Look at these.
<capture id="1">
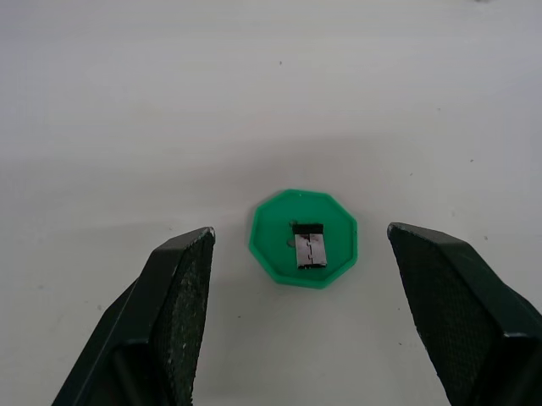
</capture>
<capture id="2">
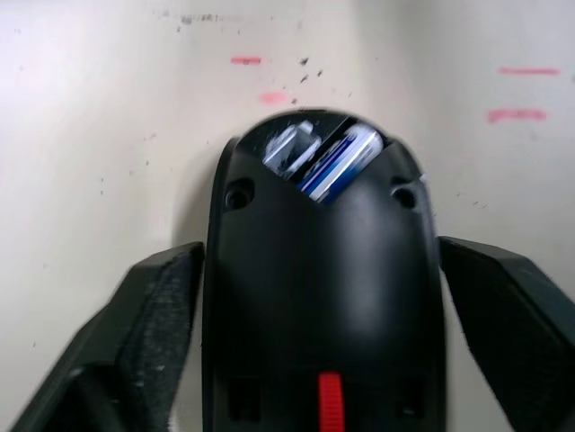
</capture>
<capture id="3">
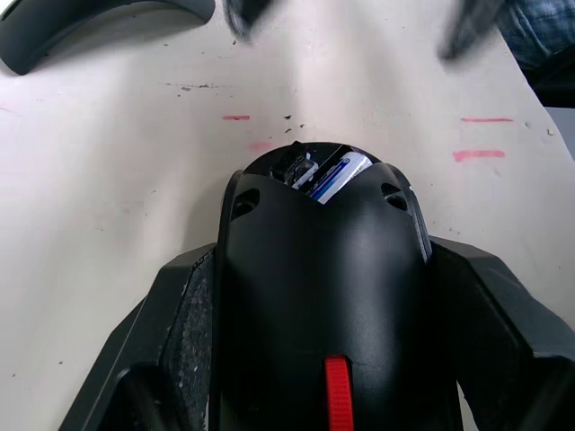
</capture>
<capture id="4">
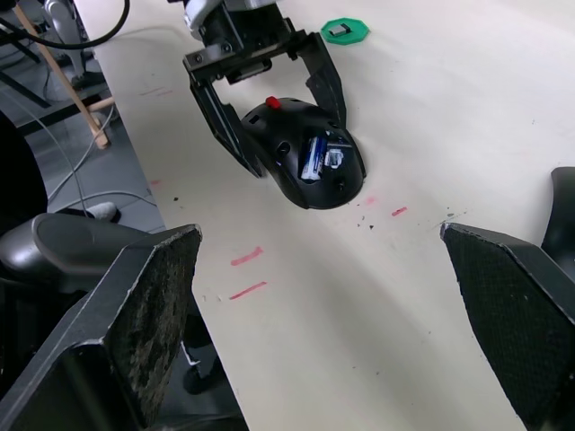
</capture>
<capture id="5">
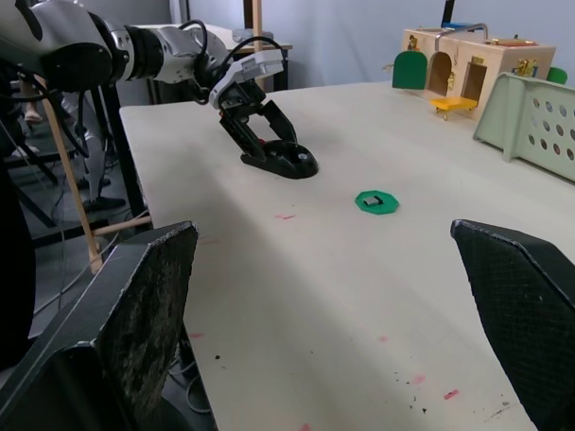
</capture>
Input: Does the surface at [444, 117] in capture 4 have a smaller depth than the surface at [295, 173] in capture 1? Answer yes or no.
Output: no
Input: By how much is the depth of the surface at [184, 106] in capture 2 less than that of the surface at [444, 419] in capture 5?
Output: 0.091 m
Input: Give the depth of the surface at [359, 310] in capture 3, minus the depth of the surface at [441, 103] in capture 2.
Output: -0.046 m
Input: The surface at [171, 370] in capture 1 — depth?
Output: 0.061 m
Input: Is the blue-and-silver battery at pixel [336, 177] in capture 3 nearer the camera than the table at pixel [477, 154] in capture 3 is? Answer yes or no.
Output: yes
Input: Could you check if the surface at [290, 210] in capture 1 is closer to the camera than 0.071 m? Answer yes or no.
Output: no
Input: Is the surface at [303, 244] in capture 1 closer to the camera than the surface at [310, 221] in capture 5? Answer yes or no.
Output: yes
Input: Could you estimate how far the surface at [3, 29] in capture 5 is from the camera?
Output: 0.303 m
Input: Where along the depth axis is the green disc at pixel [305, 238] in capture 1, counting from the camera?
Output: 0.136 m
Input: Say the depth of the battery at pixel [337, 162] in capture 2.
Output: 0.097 m
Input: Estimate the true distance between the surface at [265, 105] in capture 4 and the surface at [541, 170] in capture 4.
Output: 0.197 m
